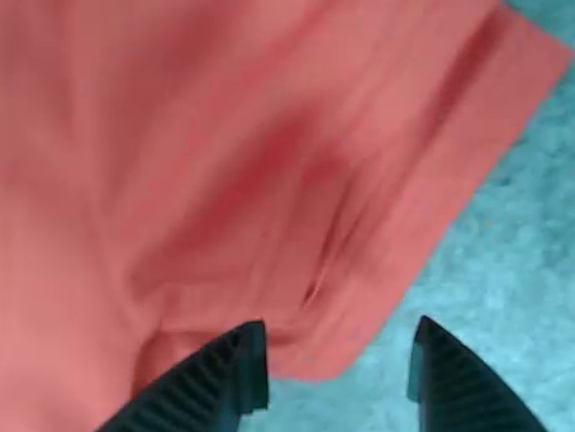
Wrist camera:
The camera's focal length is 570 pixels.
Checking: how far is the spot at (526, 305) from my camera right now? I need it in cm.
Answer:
15.4cm
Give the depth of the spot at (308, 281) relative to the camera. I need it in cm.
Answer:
15.9cm
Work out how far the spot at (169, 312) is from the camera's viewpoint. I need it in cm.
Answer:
16.5cm
